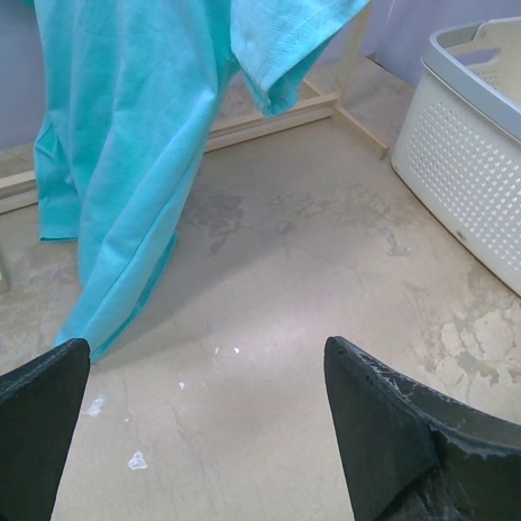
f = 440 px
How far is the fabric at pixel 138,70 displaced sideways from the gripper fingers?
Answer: Left: 67mm
